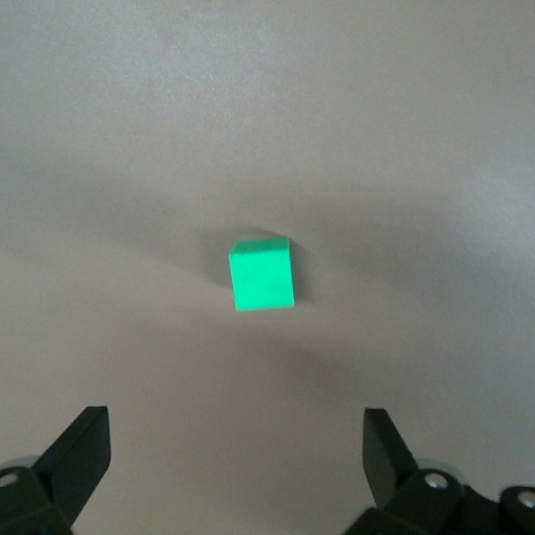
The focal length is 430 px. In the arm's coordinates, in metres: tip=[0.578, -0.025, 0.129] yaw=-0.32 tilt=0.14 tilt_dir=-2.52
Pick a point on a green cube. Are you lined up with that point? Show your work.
Green cube: pixel (261, 278)
Where the gripper would land: (265, 324)
Offset right in the image ≈ 0.002 m
Offset up in the image ≈ 0.042 m
Image right, in the arm's axes = (cos(yaw), sin(yaw)) = (cos(-0.32), sin(-0.32)) = (0.949, -0.315)
Image up, in the arm's axes = (-sin(yaw), cos(yaw)) = (0.315, 0.949)
Move = offset right × image right + offset up × image up = 0.002 × (0.949, -0.315) + 0.042 × (0.315, 0.949) = (0.015, 0.039) m
Goal = tip + move = (0.578, -0.025) + (0.015, 0.039) = (0.593, 0.014) m
Length of the move = √(0.015² + 0.039²) = 0.042 m
Lined up (within 0.02 m)? 0.042 ≥ 0.02, so no
